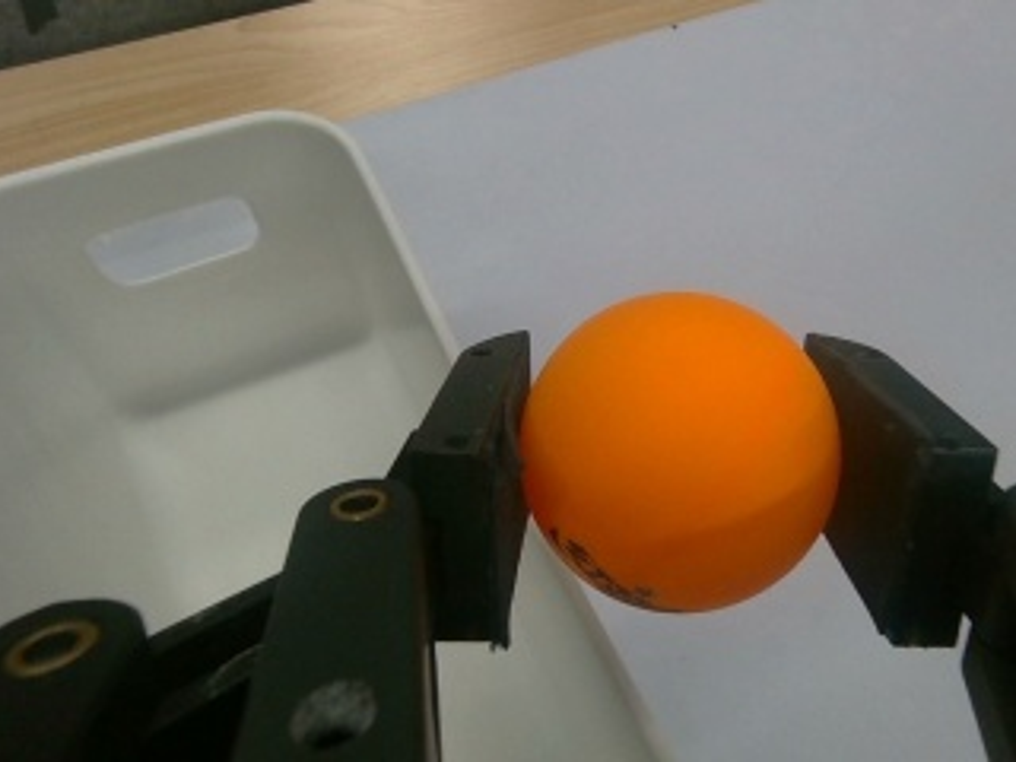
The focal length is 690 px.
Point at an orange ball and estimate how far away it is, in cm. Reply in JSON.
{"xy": [677, 417], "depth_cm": 7.9}
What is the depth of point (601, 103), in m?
0.322
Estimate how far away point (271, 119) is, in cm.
17.0
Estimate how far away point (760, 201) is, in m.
0.308
